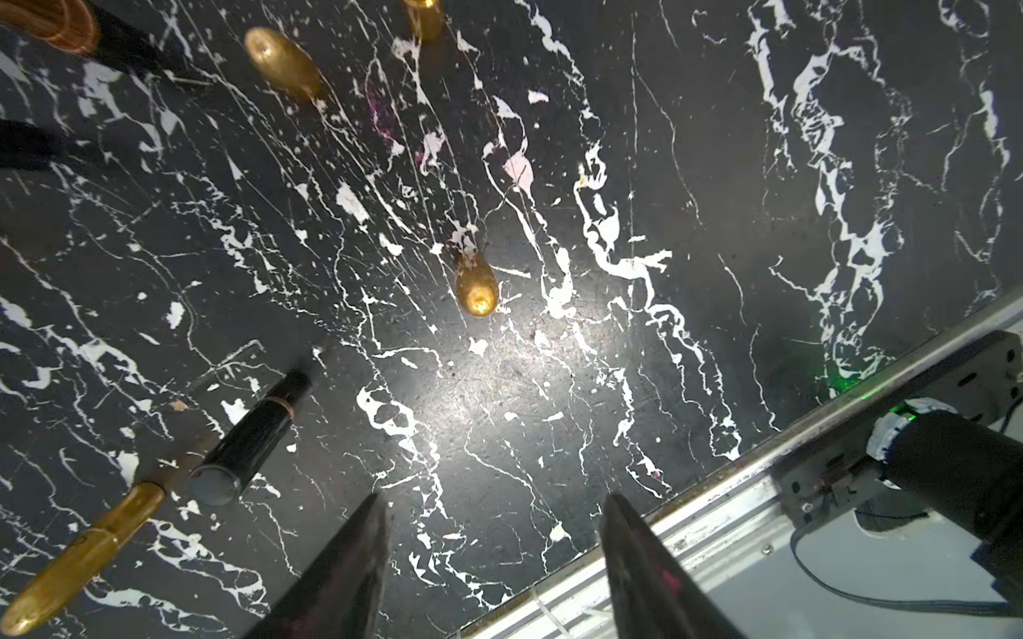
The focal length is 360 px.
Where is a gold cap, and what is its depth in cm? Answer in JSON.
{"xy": [285, 65], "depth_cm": 14.7}
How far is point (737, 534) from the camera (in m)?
0.291
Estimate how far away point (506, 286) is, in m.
0.213
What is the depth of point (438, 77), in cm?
18.0
